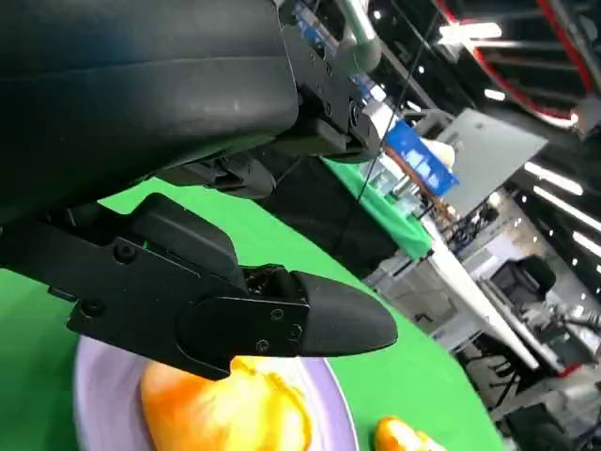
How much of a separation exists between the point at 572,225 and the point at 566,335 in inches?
149.03

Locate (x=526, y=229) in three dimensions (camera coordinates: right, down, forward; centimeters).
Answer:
(340.1, 4.5, 565.8)

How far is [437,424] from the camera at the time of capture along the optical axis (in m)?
0.44

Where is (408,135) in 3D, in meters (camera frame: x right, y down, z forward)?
(0.274, -0.243, 0.981)

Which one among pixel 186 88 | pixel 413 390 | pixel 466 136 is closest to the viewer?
pixel 186 88

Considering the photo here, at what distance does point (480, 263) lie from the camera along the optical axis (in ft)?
19.88

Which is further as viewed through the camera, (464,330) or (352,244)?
(464,330)

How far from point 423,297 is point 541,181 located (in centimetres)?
358.3

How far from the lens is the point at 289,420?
190 millimetres

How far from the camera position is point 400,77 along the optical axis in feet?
20.57

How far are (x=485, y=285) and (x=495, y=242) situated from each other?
345.8 cm

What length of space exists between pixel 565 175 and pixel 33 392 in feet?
21.22

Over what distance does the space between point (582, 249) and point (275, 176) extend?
580.8cm

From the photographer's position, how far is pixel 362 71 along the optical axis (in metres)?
1.50

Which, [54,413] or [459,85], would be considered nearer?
[54,413]

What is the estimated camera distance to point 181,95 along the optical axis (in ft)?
0.20

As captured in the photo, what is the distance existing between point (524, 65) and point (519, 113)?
2.616 feet

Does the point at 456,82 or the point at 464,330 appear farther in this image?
the point at 456,82

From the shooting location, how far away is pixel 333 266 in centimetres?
58.8

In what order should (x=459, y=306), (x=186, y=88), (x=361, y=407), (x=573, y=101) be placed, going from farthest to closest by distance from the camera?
(x=573, y=101) → (x=459, y=306) → (x=361, y=407) → (x=186, y=88)

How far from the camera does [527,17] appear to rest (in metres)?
4.37

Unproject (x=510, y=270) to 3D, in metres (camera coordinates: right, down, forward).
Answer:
(1.739, 0.369, 3.123)

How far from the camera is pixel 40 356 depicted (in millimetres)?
174
